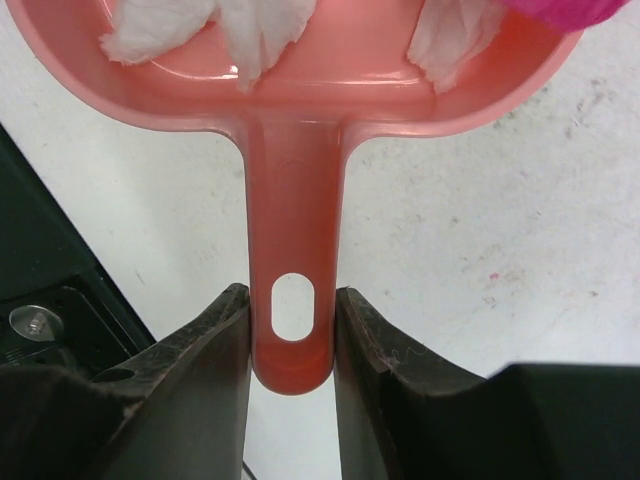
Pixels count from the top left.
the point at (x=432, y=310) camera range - 283 millimeters
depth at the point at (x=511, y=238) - 255 millimeters
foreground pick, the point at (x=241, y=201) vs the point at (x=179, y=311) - the point at (x=241, y=201)
